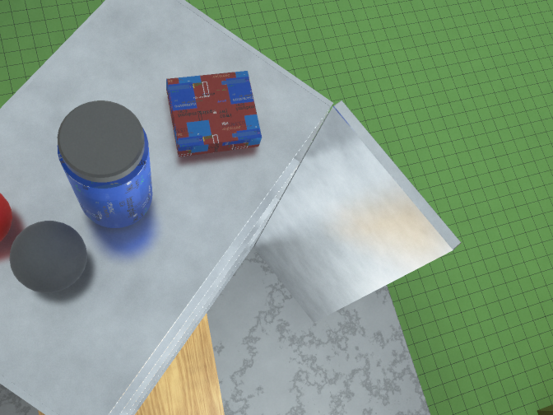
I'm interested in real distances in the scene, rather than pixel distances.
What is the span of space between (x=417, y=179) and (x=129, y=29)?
181.7cm

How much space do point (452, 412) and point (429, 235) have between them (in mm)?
1638

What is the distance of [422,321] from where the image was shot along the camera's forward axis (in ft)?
7.27

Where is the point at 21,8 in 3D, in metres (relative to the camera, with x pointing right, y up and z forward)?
(-0.920, 0.719, 2.311)

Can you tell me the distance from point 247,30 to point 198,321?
1447 millimetres

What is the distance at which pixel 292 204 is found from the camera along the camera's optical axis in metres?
1.02

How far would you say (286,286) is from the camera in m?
1.36

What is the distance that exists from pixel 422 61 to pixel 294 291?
1524 mm

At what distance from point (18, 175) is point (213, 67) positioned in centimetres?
23.3

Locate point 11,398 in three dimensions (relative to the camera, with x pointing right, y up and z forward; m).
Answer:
(-0.510, -0.367, 1.230)

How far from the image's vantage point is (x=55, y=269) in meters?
0.56

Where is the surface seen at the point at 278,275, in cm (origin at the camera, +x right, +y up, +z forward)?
(0.5, -14.7, 136.1)

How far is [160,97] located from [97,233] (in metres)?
0.16

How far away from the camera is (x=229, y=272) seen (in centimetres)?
117.9

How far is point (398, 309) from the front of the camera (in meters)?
2.21

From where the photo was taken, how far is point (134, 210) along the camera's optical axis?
23.37 inches

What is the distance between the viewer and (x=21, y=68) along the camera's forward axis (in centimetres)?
224.6

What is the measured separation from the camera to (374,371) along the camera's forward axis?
4.445 feet
